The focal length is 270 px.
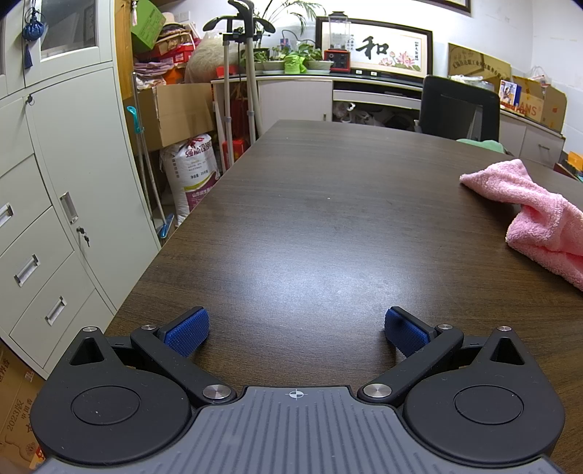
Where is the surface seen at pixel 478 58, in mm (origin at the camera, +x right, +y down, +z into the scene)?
(1325, -1396, 1296)

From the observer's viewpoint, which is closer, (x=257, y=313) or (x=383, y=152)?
(x=257, y=313)

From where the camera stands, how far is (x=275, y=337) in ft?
0.475

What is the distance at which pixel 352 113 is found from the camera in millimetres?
1390

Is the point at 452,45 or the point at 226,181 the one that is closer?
the point at 226,181

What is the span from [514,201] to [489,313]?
0.146 metres

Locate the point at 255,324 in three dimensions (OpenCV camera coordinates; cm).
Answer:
(-2.5, 4.4, 15.1)

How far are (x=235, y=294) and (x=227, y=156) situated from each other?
4.931ft

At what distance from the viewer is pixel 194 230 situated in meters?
0.224

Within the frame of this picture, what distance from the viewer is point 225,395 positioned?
0.061 metres

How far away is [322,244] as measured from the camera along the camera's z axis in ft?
0.686

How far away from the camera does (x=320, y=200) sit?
0.262 meters

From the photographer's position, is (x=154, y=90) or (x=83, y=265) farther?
(x=154, y=90)

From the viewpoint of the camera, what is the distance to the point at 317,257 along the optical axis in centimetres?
19.7

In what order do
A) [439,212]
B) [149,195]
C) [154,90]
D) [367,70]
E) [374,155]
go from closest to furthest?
1. [439,212]
2. [374,155]
3. [154,90]
4. [149,195]
5. [367,70]

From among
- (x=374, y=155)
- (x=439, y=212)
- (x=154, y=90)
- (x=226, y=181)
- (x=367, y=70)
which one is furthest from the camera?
(x=367, y=70)

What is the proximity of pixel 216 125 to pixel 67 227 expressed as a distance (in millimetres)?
1116

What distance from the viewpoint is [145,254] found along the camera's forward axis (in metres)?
1.068

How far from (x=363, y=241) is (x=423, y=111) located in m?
1.218

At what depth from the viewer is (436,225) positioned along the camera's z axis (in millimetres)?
231

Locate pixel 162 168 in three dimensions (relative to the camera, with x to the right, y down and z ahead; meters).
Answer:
(-0.796, -0.461, 1.397)

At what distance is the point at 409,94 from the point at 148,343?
5.429ft

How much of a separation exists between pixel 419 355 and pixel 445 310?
99mm
